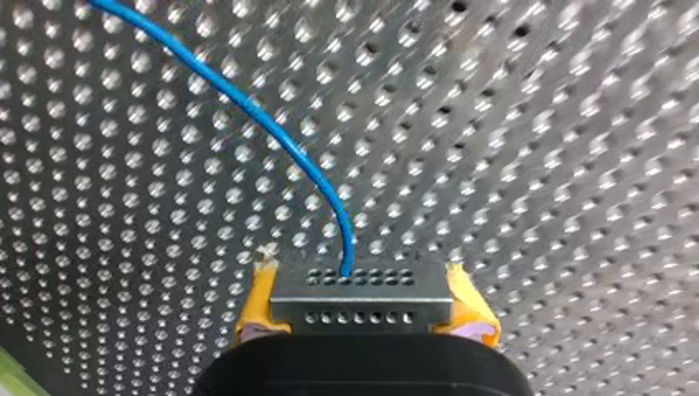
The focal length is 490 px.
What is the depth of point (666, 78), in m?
0.20
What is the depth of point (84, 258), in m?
0.32
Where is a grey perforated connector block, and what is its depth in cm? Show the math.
Pixel: (391, 299)
Edges: (272, 295), (450, 295)
Apparent size = 450 - 272 = 178 px
Real size: about 3.9 cm
Distance from the camera = focal length * real size / apparent size = 490 * 3.9 / 178 = 10.7 cm
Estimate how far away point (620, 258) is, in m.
0.26
